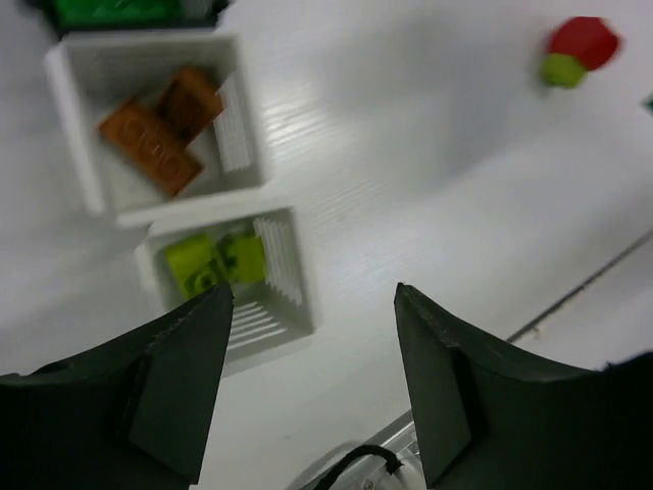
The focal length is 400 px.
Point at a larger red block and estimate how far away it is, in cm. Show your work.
Pixel: (584, 38)
Edge pixels: (558, 28), (614, 53)
Apparent span = sqrt((614 - 558)**2 + (53 - 28)**2) = 61 px
True span ~ 6.1 cm
Depth = focal length * true span / apparent span = 400 * 6.1 / 61 = 40.0 cm
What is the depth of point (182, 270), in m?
0.265
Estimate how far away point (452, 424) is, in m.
0.084
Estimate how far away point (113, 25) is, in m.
0.171
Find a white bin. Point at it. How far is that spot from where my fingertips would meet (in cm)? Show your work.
Where the fingertips would meet: at (312, 295), depth ~ 14.9 cm
White bin: at (96, 70), depth ~ 19.6 cm
Forward = object depth - fingertip depth = 19.6 - 14.9 = 4.7 cm
Right of the fingertips ~ -10.9 cm
Down from the fingertips ~ -10.5 cm
Total distance = sqrt(forward**2 + right**2 + down**2) = sqrt(4.7**2 + (-10.9)**2 + (-10.5)**2) = 15.8 cm
